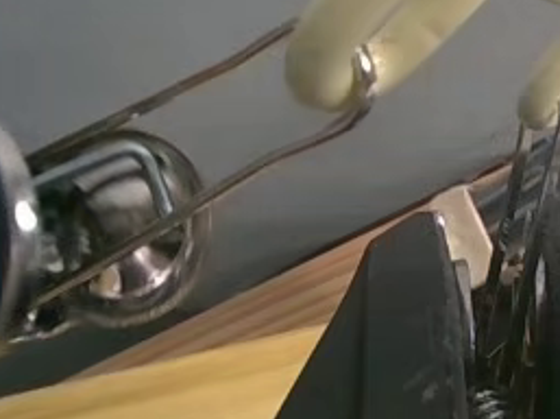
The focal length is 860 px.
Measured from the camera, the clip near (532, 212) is 9 cm away.
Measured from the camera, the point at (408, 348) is 7 cm away.
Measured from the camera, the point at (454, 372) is 7 cm away.
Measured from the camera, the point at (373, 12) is 8 cm away.
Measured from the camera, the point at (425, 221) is 9 cm away.
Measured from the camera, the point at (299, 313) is 50 cm away.
